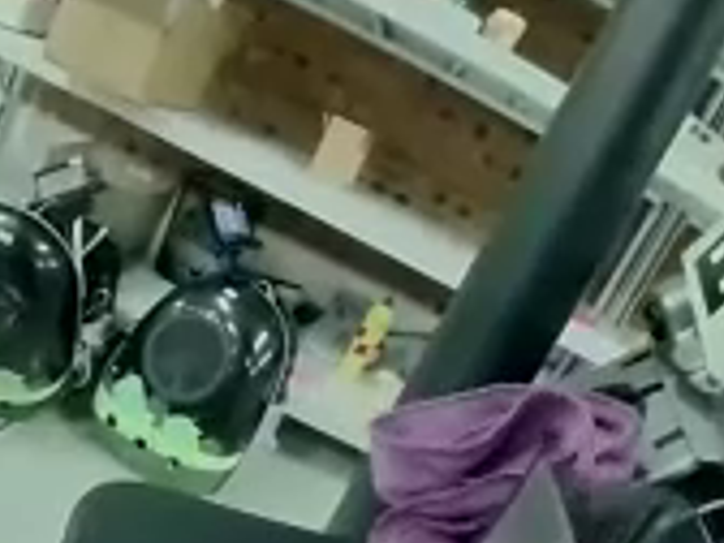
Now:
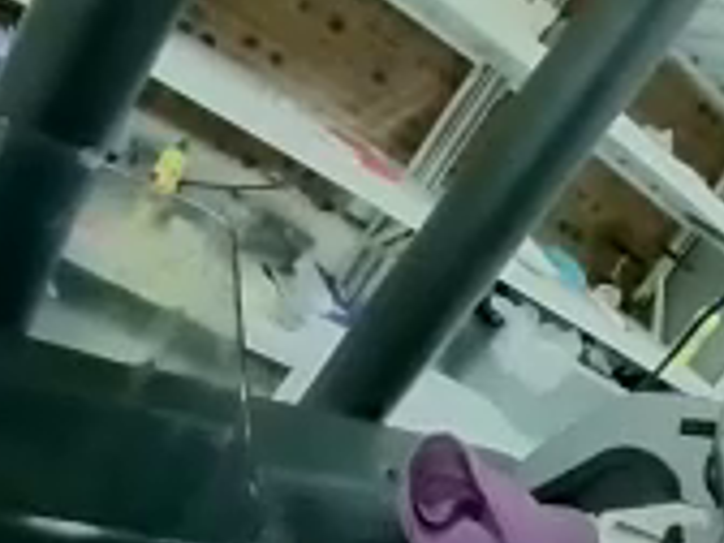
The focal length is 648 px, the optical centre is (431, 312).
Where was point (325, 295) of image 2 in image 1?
hidden
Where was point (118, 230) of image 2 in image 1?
moved
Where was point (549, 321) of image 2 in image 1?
out of view
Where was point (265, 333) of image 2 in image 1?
hidden
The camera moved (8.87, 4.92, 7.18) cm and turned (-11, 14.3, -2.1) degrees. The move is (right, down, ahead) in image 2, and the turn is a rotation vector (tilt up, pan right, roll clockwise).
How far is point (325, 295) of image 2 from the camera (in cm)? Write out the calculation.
Match in image 1: hidden, so can't triangulate
Estimated depth ≈ 166.7 cm
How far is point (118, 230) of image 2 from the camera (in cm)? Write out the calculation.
Match in image 1: it moved, so can't triangulate
Estimated depth ≈ 14.5 cm
